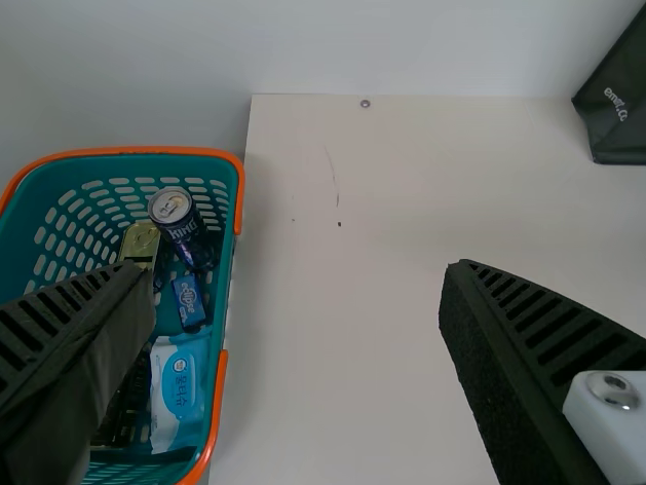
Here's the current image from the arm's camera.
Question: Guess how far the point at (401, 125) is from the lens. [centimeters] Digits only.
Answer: 57

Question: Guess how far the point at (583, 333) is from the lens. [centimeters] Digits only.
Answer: 8

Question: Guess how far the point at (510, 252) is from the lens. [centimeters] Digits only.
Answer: 49

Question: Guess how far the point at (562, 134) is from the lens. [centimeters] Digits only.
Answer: 57

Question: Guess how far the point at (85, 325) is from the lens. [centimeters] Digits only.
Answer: 9

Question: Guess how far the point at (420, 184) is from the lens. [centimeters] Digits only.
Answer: 53

